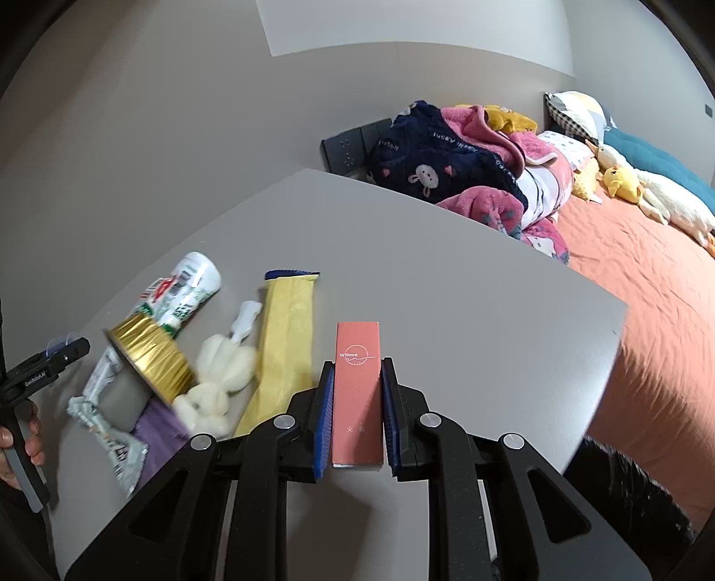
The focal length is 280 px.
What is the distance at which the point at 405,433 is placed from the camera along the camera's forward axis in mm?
72

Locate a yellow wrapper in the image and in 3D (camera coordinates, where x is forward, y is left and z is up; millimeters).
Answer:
(282, 340), at (165, 48, -25)

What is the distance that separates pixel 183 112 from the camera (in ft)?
0.847

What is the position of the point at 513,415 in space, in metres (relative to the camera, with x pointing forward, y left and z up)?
(0.125, -0.086, -0.064)

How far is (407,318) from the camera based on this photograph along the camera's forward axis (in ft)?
0.605

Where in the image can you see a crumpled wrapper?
(112, 443)

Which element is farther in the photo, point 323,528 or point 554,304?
point 554,304

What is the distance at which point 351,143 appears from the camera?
1.514 feet

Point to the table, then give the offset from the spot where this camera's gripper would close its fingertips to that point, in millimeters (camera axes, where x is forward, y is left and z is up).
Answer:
(469, 291), offset (60, -80, 43)

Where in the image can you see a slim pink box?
(359, 380)

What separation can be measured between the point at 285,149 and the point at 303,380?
1.307 ft

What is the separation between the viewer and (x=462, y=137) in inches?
15.03

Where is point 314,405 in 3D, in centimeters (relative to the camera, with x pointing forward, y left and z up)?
(8.7, 1.5, -3.5)

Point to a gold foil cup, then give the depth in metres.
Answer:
(148, 358), 0.128 metres

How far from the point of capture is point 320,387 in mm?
96

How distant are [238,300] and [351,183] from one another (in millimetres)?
225

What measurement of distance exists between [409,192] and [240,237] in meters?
0.273

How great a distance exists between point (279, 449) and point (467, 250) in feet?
0.683

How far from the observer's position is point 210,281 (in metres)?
0.230

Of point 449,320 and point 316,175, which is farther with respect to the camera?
point 316,175

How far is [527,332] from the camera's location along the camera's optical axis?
0.156m

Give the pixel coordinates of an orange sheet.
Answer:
(648, 291)

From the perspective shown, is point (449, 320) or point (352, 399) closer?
point (352, 399)
